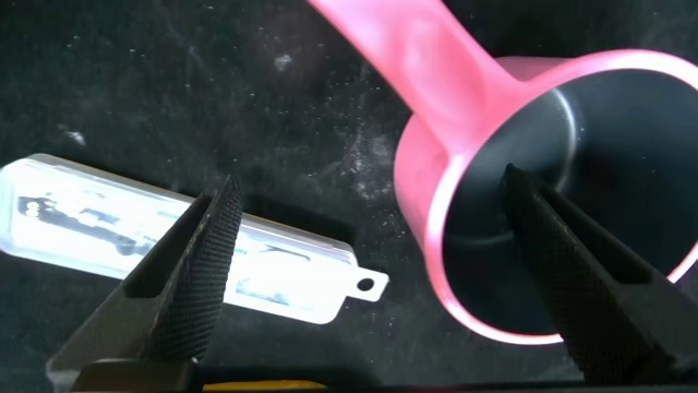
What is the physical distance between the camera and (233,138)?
126 millimetres

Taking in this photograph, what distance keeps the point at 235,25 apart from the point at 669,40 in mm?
160

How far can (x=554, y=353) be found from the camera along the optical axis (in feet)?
0.643

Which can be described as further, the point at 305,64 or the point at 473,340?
the point at 473,340

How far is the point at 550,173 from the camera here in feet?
0.487

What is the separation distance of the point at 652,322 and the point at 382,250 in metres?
0.097

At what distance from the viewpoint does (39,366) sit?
0.504 ft

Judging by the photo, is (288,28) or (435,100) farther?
(288,28)

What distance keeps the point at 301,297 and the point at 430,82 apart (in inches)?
4.01

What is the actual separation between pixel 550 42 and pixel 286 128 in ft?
0.331

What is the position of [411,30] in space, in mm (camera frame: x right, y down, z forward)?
(14, -32, 69)

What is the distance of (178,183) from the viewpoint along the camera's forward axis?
5.11 inches

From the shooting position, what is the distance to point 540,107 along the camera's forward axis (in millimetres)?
136

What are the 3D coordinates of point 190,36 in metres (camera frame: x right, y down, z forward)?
(-0.048, -0.050, 0.111)

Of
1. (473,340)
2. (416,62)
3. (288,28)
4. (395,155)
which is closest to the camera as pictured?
(416,62)

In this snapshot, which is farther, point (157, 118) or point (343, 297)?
point (343, 297)

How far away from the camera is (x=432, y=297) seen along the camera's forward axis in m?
0.168

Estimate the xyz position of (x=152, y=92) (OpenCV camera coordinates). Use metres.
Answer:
(-0.063, -0.034, 0.116)

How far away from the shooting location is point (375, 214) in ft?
0.478

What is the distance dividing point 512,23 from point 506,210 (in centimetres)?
6.6

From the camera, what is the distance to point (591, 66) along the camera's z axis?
7.8 cm

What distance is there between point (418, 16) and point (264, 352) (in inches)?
6.17

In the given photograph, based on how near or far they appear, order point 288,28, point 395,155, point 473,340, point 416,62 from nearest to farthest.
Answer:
point 416,62, point 288,28, point 395,155, point 473,340
